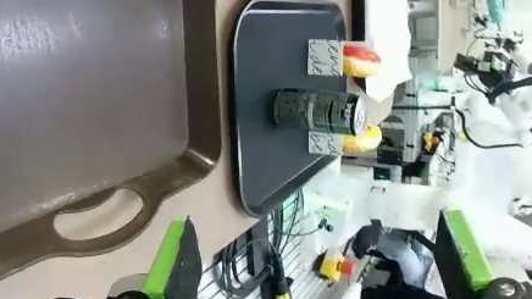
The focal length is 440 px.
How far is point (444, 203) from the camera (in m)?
1.02
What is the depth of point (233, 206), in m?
0.48
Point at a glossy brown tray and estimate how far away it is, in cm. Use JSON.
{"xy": [64, 90], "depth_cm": 28.0}
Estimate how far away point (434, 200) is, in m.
1.04
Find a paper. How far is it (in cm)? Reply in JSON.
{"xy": [325, 53], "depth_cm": 63.5}
